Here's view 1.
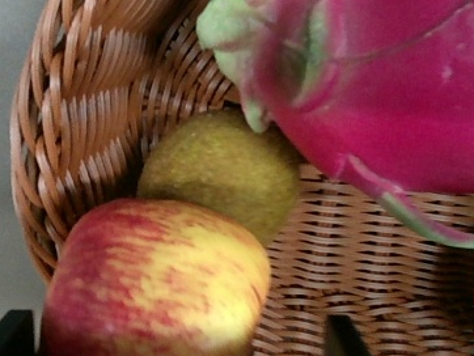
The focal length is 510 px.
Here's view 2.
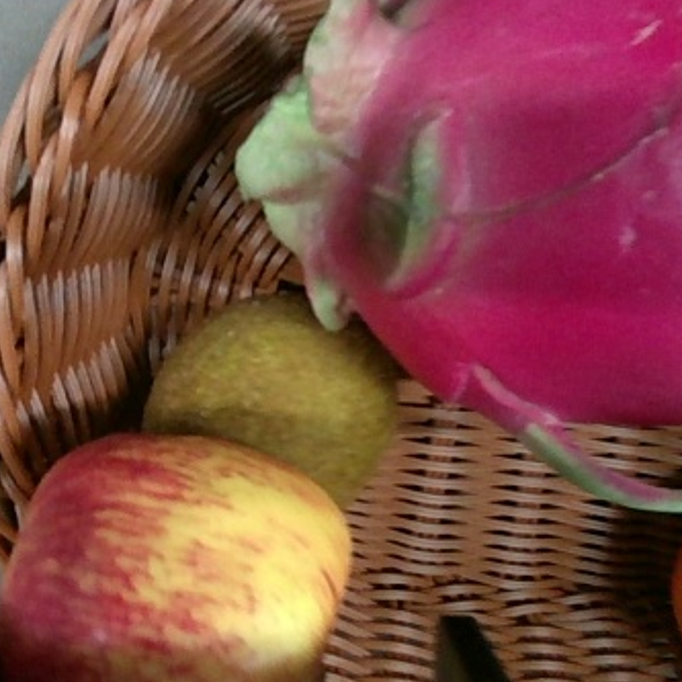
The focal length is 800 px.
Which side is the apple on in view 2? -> left
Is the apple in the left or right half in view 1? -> left
